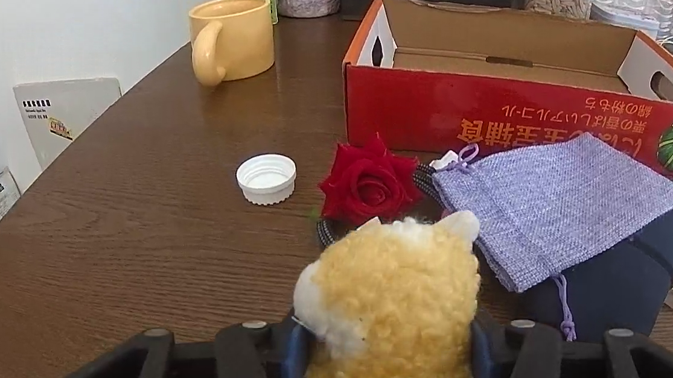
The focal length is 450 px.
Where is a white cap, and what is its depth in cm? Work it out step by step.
Location: (267, 178)
Edges: (237, 185), (296, 174)
Size in the image = sqrt((296 - 237)**2 + (185 - 174)**2) = 60 px
True size ~ 4.1 cm
Distance = focal length * true size / size in the image = 450 * 4.1 / 60 = 30.7 cm
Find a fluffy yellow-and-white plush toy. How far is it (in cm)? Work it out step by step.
Location: (393, 304)
Edges: (311, 320), (471, 321)
Size in the image = sqrt((471 - 311)**2 + (321 - 320)**2) = 160 px
True size ~ 4.1 cm
Distance = focal length * true size / size in the image = 450 * 4.1 / 160 = 11.5 cm
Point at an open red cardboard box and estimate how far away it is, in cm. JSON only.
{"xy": [514, 117], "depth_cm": 32.5}
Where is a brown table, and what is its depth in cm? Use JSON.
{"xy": [122, 244], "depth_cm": 26.4}
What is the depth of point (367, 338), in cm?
10.7
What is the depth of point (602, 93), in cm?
30.3
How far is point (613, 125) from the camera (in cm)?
32.0
